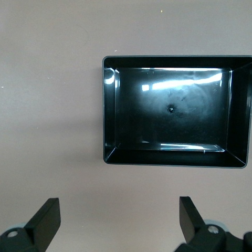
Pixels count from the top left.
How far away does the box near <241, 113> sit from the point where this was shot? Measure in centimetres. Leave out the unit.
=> 47.8
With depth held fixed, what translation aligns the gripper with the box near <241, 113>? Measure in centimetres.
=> 27.1 right and 5.5 up
